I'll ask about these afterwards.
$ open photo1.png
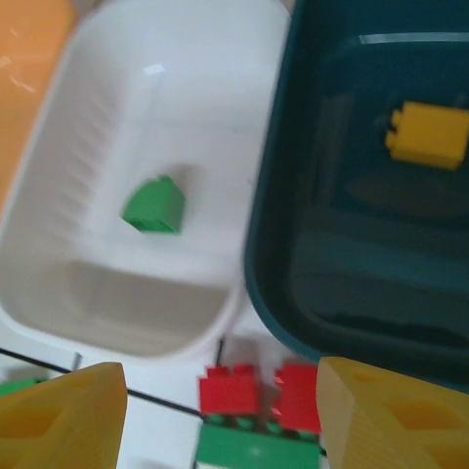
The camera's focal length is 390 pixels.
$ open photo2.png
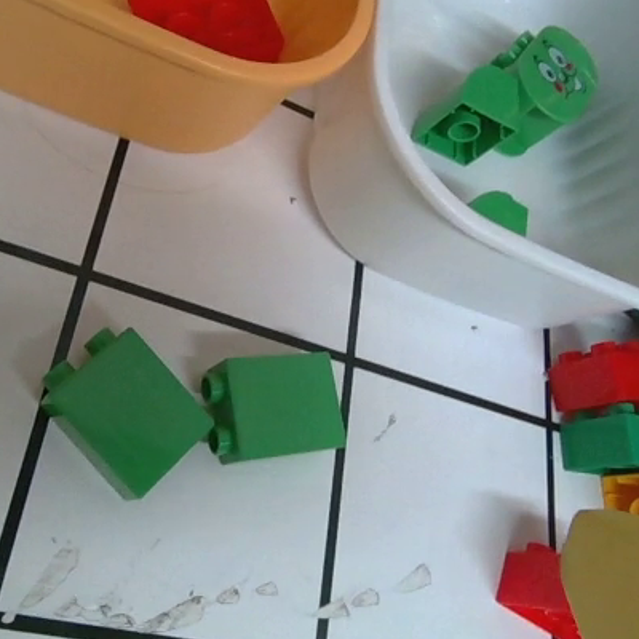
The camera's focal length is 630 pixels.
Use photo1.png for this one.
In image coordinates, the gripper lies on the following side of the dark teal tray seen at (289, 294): left.
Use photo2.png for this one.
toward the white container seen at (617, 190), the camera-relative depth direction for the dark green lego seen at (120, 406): farther
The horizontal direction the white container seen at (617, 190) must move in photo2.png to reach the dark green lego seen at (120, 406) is left.
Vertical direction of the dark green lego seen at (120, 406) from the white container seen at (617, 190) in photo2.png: down
